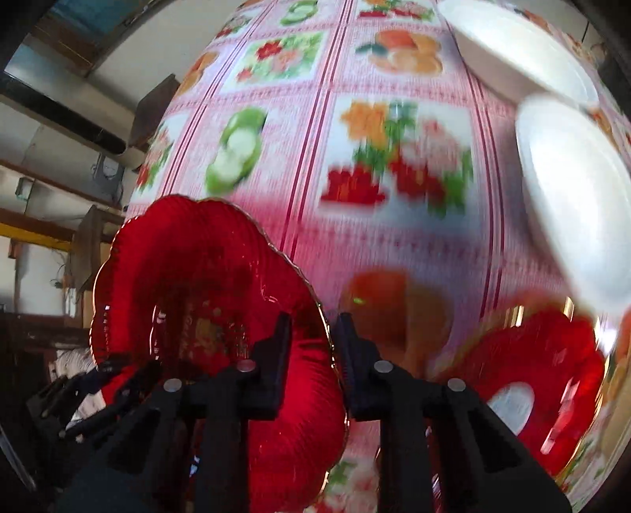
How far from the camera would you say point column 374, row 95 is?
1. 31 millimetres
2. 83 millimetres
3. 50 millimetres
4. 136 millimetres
4
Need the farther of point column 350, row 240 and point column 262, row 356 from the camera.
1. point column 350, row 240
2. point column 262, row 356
1
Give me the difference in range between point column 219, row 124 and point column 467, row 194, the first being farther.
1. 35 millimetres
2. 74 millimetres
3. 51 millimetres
3
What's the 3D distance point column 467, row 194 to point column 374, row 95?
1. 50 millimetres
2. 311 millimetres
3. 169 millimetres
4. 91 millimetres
4
